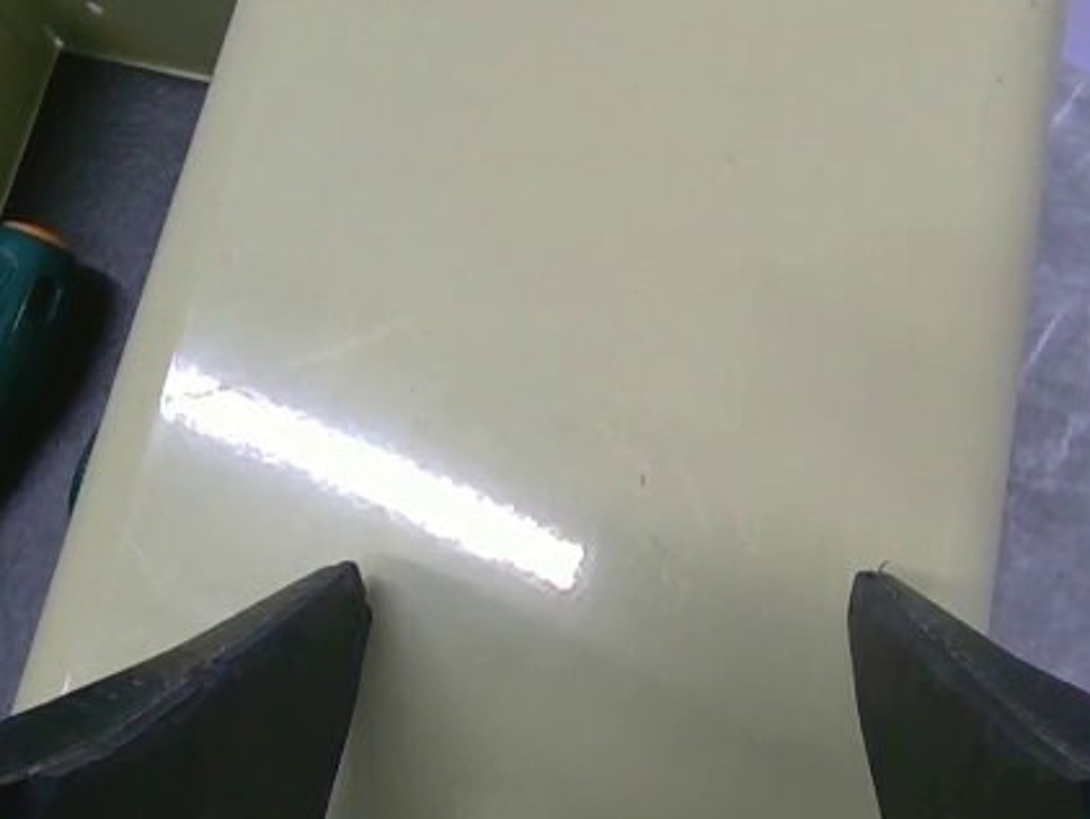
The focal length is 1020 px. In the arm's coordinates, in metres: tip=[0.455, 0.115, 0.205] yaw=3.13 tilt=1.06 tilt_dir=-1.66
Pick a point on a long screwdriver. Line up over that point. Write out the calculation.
Long screwdriver: pixel (1, 331)
Going straight down, the gripper lands at: (600, 596)
Error right in the picture ≈ -0.135 m
Error up in the picture ≈ 0.066 m
Picture right, in the arm's axes = (cos(yaw), sin(yaw)) = (cos(3.13), sin(3.13)) = (-1.000, 0.012)
Picture up, in the arm's axes = (-sin(yaw), cos(yaw)) = (-0.012, -1.000)
Move = error right · picture right + error up · picture up = -0.135 · (-1.000, 0.012) + 0.066 · (-0.012, -1.000) = (0.134, -0.068) m
New position = tip + move = (0.455, 0.115) + (0.134, -0.068) = (0.589, 0.047) m
Length of the move = √(0.134² + (-0.068)²) = 0.150 m
Lined up before the move (within 0.02 m)? 0.150 ≥ 0.02, so no
